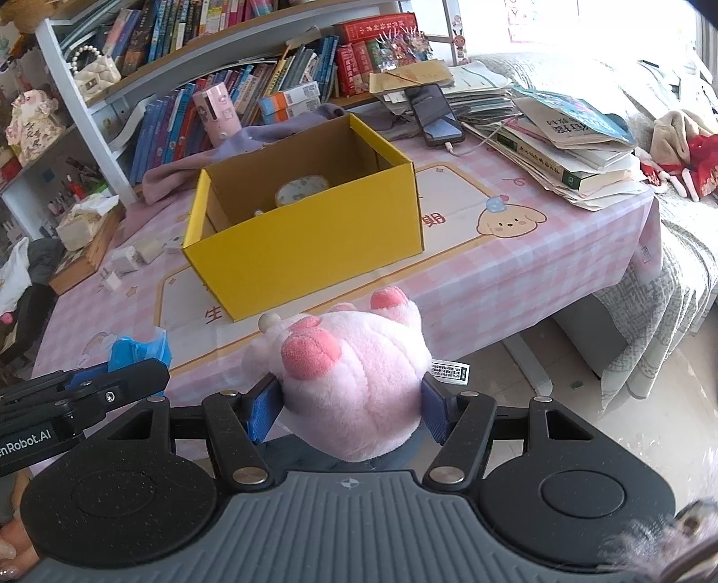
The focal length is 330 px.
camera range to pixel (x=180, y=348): 382 millimeters
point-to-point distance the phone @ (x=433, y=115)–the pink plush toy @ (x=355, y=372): 614 millimeters
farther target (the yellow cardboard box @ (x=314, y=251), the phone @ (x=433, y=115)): the phone
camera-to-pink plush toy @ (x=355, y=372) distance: 112 millimeters
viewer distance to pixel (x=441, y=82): 582 millimeters
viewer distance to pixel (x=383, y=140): 358 millimeters
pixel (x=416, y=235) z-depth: 372 millimeters
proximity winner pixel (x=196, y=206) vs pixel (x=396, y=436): pixel (x=396, y=436)
